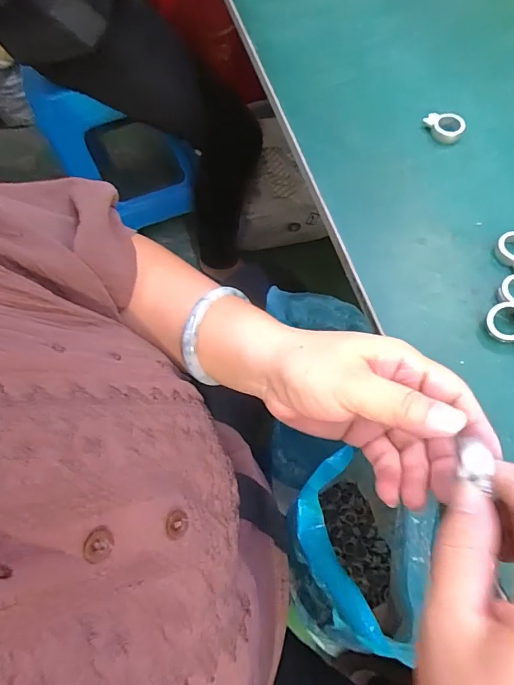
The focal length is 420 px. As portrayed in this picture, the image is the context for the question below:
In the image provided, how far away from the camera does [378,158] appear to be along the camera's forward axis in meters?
0.35

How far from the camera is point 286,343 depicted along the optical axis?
0.23 m

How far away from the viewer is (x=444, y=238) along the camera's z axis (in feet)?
1.02

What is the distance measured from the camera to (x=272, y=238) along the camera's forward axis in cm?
106.6

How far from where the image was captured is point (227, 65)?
2.699 ft

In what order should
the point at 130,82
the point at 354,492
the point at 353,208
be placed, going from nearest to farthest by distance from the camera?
the point at 353,208
the point at 130,82
the point at 354,492

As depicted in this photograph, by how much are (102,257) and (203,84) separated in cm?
59.4

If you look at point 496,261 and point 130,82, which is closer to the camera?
point 496,261

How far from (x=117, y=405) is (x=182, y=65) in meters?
0.70

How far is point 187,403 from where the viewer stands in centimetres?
26.4

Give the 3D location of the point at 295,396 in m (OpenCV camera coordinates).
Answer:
(0.021, 0.028, 0.226)

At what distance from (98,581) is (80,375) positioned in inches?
3.62

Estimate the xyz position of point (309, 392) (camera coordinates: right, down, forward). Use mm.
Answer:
(28, 25, 218)

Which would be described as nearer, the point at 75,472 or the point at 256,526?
the point at 75,472

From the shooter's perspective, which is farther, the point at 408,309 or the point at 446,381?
the point at 408,309

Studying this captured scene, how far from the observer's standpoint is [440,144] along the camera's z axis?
0.34m

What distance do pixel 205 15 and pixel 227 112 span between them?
15.4 cm

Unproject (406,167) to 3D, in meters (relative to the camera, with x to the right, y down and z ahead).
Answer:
(0.128, -0.150, 0.346)

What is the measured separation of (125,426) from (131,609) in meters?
0.08

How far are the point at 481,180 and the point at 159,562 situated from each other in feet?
1.16

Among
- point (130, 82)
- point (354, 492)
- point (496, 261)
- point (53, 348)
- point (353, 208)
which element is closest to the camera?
point (53, 348)

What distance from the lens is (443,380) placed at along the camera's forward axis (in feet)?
0.72

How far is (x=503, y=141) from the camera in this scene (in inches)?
13.68
